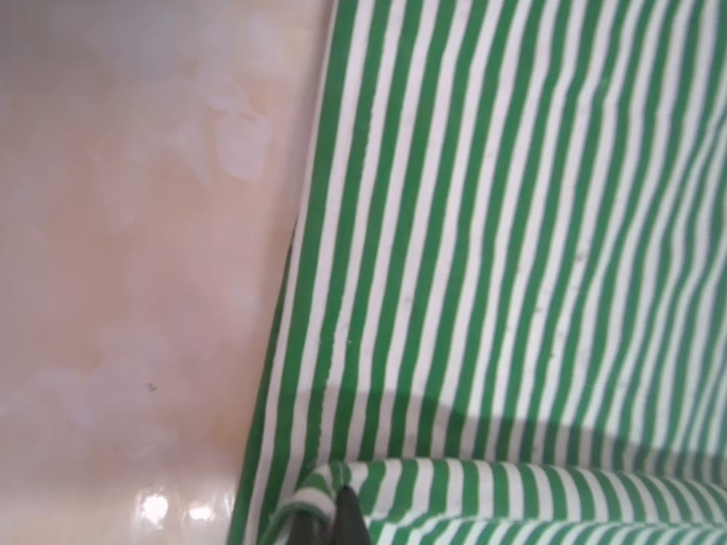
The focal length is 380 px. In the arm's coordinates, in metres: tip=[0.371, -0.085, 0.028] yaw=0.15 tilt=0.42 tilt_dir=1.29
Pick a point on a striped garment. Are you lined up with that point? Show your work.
Striped garment: pixel (563, 246)
Spot straight below the gripper: (313, 468)
Error right in the image: about 0.075 m
Error up in the image: about 0.060 m
Image right, in the arm's axes = (cos(yaw), sin(yaw)) = (cos(0.15), sin(0.15)) = (0.989, 0.149)
Image up, in the arm's axes = (-sin(yaw), cos(yaw)) = (-0.149, 0.989)
Move = error right * image right + error up * image up = 0.075 * (0.989, 0.149) + 0.060 * (-0.149, 0.989) = (0.065, 0.071) m
New position = tip + move = (0.371, -0.085) + (0.065, 0.071) = (0.436, -0.014) m
Length of the move = sqrt(0.065^2 + 0.071^2) = 0.096 m
Lined up (within 0.02 m)? 0.096 >= 0.02, so no
